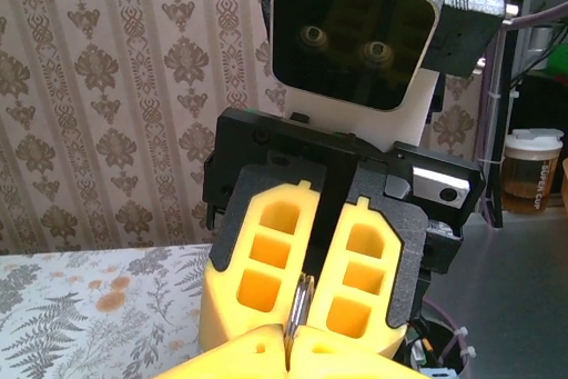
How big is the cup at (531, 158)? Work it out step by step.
Real size ≈ 14.3 cm
Opposite edges: (524, 213), (535, 129)
Size in pixels = sqrt((535 - 524)^2 + (213 - 129)^2) = 85 px
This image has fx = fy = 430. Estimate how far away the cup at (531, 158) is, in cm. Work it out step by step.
Distance from the camera = focal length * real size / size in pixels = 430 * 14.3 / 85 = 72.3 cm
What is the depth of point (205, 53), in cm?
65.6
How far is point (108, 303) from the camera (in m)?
0.617
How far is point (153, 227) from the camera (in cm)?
79.8
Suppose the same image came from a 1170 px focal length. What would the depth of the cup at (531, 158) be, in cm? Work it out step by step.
Distance from the camera = focal length * real size / size in pixels = 1170 * 14.3 / 85 = 196.8 cm
